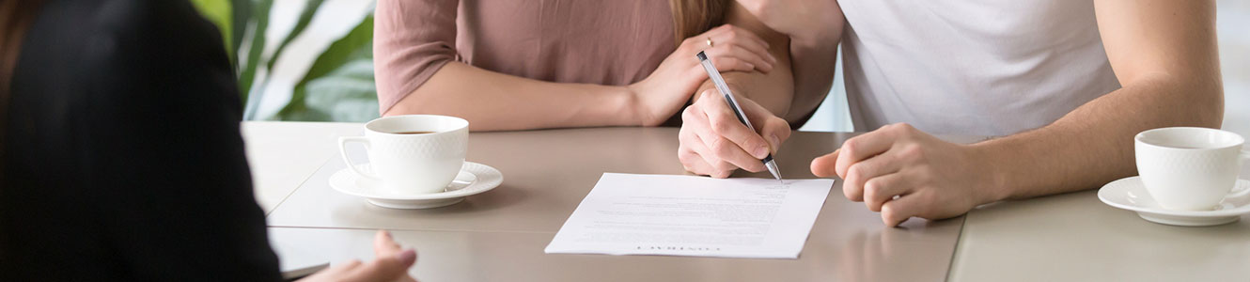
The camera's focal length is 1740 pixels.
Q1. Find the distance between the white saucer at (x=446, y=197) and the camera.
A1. about 4.7 feet

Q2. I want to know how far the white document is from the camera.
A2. about 4.6 feet

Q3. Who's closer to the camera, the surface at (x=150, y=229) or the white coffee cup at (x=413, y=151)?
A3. the surface at (x=150, y=229)

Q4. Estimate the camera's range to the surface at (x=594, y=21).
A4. about 6.3 feet

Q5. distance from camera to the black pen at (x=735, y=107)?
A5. about 5.1 feet

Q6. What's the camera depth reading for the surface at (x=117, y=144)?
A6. about 3.2 feet

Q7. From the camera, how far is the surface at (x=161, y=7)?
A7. about 3.2 feet

